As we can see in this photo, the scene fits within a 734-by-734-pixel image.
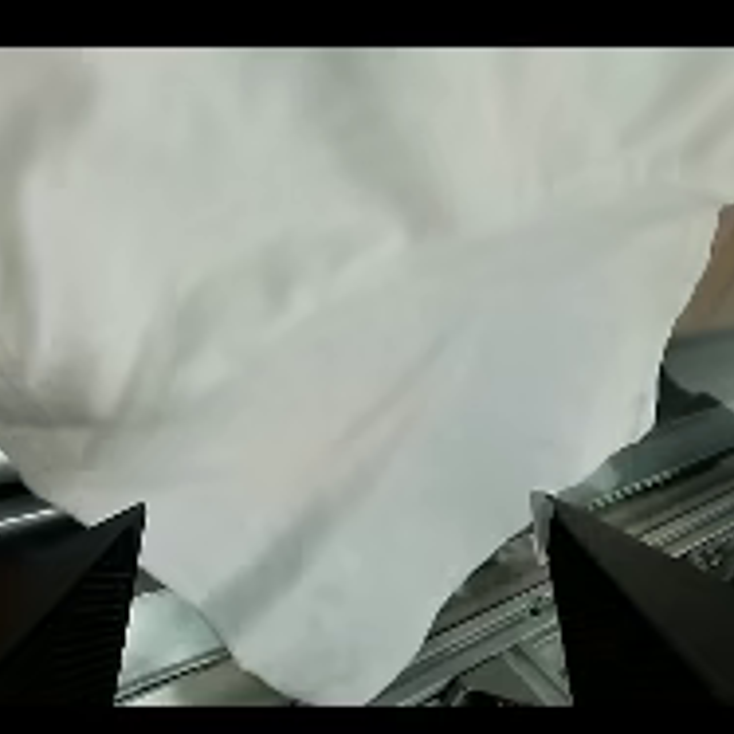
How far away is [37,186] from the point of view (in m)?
0.146

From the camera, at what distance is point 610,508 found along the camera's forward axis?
0.443 metres

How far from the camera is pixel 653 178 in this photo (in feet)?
0.874

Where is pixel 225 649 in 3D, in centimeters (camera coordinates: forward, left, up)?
(27.7, 4.2, -8.4)

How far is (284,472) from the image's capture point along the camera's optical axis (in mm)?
237

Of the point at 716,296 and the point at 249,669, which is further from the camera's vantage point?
the point at 716,296

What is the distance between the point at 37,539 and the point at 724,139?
0.216m

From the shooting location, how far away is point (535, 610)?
429 mm

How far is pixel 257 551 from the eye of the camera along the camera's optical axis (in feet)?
0.819

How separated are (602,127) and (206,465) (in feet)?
0.419

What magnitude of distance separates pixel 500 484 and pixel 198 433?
0.507ft

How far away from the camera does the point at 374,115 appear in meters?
0.183

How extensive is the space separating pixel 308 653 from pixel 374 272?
0.144m

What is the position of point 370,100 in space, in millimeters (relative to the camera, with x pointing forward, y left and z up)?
(180, -1, 51)

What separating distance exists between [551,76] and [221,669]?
7.55 inches

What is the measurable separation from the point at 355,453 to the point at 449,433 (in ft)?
0.137

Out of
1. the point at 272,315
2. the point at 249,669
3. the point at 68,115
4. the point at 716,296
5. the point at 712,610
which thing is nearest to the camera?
the point at 712,610

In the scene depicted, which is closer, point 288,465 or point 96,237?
point 96,237

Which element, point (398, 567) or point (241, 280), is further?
point (398, 567)

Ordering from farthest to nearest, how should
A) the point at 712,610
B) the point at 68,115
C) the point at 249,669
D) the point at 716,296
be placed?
the point at 716,296 > the point at 249,669 > the point at 68,115 > the point at 712,610

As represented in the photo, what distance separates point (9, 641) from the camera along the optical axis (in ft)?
0.270

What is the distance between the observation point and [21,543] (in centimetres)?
20.9

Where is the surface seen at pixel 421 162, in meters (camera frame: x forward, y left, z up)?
(0.199, -0.011, 0.043)
